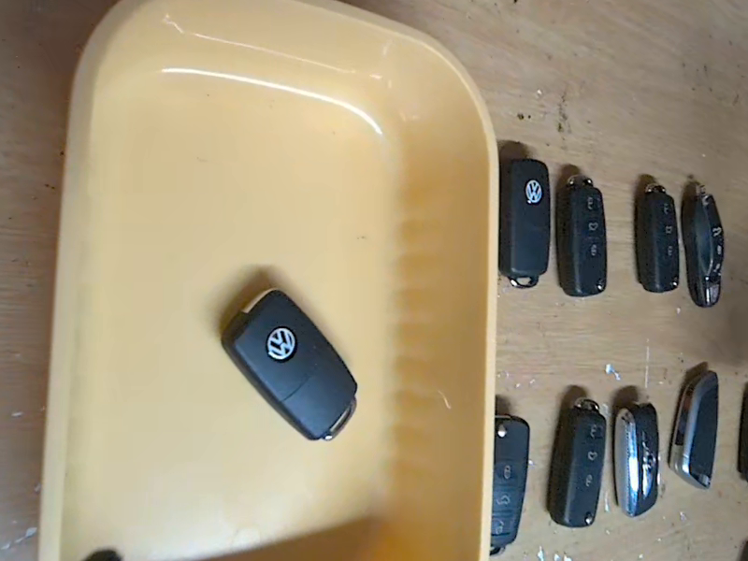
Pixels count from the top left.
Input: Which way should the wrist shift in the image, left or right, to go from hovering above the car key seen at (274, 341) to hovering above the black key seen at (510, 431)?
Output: right
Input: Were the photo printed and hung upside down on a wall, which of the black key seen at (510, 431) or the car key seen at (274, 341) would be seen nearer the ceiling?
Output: the black key
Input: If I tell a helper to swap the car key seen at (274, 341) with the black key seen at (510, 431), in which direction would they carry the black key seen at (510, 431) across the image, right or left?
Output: left
